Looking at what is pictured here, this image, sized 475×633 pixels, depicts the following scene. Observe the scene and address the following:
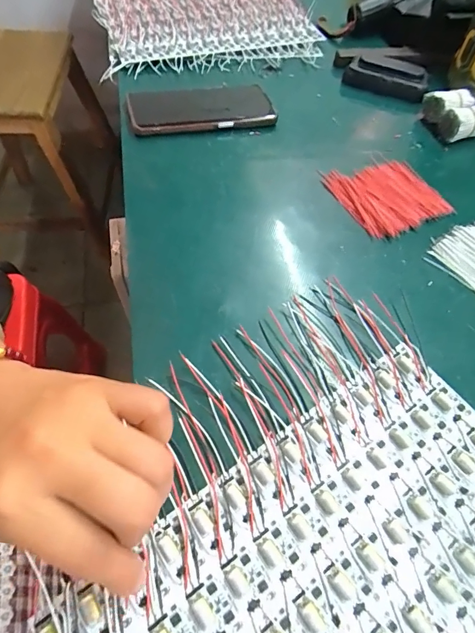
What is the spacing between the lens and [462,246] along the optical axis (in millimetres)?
361

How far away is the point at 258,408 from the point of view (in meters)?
0.273

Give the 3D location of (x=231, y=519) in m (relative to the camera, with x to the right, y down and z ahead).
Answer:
(-0.003, 0.119, 0.233)

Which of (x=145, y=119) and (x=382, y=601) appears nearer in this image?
(x=382, y=601)

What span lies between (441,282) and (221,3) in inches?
20.60

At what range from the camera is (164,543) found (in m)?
0.218

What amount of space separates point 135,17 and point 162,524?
0.622 meters

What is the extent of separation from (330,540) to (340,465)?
0.143 feet

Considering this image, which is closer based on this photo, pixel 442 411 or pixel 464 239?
pixel 442 411

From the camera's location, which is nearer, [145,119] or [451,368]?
[451,368]

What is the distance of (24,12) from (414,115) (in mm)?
1358

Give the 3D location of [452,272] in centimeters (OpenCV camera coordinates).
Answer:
(19.1, -3.9, 35.2)

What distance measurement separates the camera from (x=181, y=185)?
1.308ft

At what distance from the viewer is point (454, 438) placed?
27.0cm

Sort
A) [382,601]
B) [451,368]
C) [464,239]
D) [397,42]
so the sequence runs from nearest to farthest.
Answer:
[382,601] → [451,368] → [464,239] → [397,42]

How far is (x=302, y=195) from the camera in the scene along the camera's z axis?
15.65 inches

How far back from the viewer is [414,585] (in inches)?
8.76

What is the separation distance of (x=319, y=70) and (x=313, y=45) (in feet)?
0.141

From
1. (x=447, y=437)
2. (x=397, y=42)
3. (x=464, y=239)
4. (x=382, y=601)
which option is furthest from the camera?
(x=397, y=42)

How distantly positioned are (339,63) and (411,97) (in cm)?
10.8

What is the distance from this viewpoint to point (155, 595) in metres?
0.211

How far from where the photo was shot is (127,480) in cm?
15.9

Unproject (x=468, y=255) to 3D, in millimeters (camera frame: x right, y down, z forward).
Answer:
(208, -55, 357)
